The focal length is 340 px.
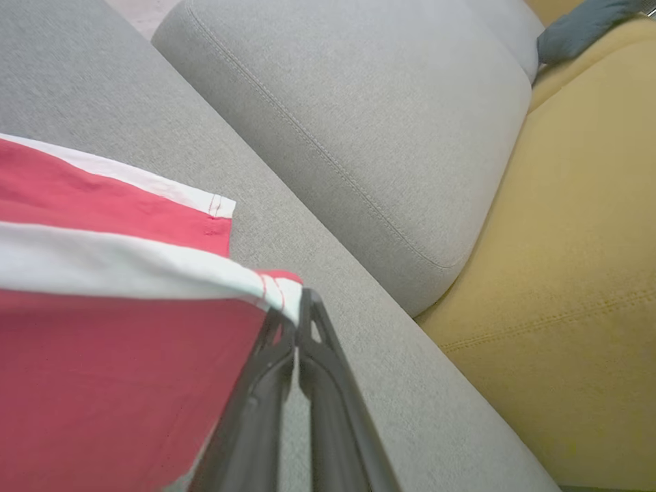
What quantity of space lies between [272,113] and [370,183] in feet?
0.502

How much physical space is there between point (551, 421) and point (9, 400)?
517 millimetres

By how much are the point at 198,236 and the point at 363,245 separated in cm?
26.8

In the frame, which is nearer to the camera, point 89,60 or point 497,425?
point 89,60

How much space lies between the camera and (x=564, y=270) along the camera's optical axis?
1.274 feet

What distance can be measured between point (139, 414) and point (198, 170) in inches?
7.30

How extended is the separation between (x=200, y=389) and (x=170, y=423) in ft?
0.075

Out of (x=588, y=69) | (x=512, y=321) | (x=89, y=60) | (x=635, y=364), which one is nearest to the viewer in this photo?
(x=89, y=60)

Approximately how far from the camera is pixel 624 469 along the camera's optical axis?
1.298 ft

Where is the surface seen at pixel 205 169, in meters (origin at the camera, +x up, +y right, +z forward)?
(0.063, -0.101, 0.273)

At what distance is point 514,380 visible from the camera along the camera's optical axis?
16.08 inches

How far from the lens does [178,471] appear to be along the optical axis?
0.155 m

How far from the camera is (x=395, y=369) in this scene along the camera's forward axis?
0.286 meters

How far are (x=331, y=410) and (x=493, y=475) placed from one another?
1.098 ft

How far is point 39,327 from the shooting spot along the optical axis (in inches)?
5.90

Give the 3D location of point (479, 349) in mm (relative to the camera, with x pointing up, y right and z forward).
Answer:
(-130, 189, 433)

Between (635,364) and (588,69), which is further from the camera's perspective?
(588,69)

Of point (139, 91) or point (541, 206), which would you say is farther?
point (541, 206)

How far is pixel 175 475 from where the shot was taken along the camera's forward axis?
15.4 cm

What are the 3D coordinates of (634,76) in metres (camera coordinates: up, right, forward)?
(0.345, 0.622, 0.743)

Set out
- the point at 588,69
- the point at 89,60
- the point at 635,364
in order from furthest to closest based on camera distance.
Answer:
the point at 588,69 > the point at 635,364 > the point at 89,60

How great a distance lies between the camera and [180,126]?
11.17 inches

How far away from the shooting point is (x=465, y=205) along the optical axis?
1.807 feet
